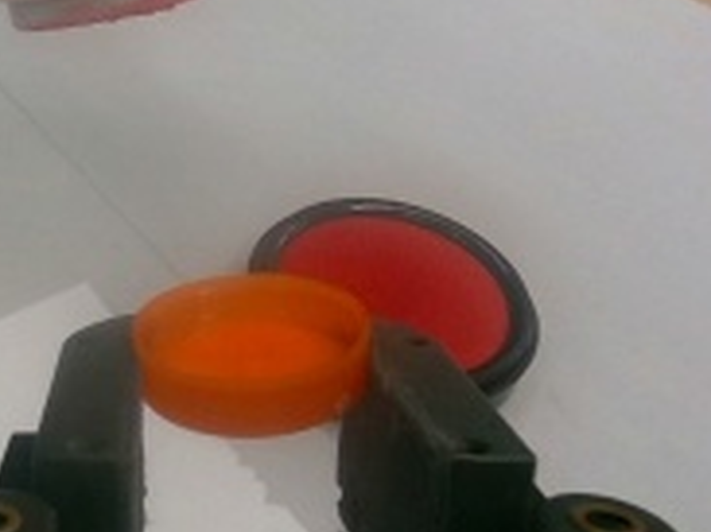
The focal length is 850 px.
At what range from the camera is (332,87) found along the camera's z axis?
0.971ft

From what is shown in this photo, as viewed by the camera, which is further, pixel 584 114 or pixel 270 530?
pixel 584 114

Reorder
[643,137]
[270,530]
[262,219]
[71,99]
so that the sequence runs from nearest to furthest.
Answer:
[270,530]
[262,219]
[71,99]
[643,137]

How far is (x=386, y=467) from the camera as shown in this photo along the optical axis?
8.5cm

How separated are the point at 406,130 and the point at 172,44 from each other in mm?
86

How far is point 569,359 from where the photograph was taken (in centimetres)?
22.0

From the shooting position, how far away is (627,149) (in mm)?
303

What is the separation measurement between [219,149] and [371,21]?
11.1 centimetres

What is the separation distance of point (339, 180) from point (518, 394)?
85 mm

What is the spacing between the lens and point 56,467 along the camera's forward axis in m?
0.066

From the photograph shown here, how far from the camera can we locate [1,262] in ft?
0.655

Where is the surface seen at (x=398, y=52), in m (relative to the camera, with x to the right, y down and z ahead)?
(0.013, -0.077, 0.324)

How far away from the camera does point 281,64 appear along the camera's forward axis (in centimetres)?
30.1

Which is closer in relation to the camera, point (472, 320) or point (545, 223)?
point (472, 320)

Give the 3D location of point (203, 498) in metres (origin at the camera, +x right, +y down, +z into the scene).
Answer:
(-0.030, 0.047, 0.164)

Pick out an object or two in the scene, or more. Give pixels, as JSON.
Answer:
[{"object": "little round orange plastic cap", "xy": [250, 351]}, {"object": "dark ring", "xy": [398, 289]}]

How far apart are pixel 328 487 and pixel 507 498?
104 mm

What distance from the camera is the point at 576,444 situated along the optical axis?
20.0cm
